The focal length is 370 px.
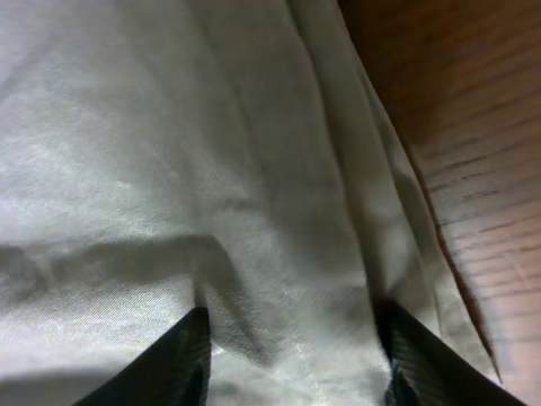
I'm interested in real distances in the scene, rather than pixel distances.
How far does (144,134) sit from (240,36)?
0.105ft

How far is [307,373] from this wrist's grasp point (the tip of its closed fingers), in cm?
2.1

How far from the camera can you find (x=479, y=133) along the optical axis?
78 millimetres

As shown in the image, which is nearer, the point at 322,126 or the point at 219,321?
the point at 322,126

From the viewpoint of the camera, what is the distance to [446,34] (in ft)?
0.225

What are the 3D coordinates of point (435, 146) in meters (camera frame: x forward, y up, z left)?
(0.082, 0.013, -0.038)

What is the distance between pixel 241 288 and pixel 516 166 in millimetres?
74

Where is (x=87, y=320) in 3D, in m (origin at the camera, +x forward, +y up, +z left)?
(0.115, -0.036, 0.056)

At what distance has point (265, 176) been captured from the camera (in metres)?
0.085

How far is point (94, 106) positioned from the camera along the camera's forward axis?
0.279ft

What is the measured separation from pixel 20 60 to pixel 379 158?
81 millimetres

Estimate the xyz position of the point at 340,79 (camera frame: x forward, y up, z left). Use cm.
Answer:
(7.4, 2.5, -1.5)

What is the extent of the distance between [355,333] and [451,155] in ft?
0.166

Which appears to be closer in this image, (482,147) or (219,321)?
(482,147)

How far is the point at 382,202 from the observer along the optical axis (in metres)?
0.084

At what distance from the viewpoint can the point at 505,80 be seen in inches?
2.79

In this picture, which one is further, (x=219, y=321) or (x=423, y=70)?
(x=219, y=321)

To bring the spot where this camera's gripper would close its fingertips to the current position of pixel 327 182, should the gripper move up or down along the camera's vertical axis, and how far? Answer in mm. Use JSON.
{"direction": "up", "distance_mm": 39}

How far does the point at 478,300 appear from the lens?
10.6cm

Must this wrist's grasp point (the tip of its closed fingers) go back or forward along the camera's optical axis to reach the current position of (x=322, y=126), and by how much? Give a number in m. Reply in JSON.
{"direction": "back", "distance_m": 0.017}

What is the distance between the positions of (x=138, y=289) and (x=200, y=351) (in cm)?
3.1

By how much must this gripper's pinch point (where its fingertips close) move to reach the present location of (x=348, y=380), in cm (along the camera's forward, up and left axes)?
(0.9, -1.7, -1.6)

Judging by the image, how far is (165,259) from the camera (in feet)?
0.330

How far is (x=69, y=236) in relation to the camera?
0.336 feet

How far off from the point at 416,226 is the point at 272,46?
0.179ft
